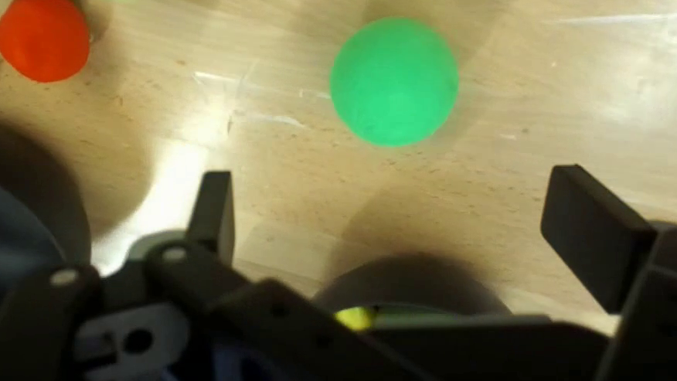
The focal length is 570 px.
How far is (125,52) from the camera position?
31.1 centimetres

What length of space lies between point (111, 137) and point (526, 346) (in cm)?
31.1

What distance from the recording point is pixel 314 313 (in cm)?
8.6

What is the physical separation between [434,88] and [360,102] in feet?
0.108

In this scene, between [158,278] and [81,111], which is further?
[81,111]

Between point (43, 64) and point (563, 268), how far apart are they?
0.312 metres

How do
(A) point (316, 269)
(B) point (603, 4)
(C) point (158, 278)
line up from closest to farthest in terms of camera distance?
(C) point (158, 278) → (B) point (603, 4) → (A) point (316, 269)

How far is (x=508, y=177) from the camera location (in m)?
0.318

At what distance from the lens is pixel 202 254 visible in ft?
0.356

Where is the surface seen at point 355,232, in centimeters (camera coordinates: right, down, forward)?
(1.0, 2.6, 35.5)

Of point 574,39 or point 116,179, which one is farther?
point 116,179

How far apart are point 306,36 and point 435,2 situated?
2.62 inches

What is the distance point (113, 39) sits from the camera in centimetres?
30.8

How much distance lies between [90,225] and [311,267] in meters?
0.156

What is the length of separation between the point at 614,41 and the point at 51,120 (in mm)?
317

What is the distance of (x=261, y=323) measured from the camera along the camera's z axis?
84 millimetres

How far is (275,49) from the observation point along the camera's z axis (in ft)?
0.973

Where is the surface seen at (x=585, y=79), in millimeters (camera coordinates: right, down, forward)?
(120, -54, 281)

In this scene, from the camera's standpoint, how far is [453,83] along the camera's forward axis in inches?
10.21

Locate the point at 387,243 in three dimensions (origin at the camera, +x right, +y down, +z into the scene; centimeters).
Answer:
(3.0, 3.3, 35.5)

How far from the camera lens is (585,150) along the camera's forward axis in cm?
30.2

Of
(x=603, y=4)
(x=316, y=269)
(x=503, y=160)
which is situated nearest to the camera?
(x=603, y=4)

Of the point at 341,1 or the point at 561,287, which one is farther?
the point at 561,287
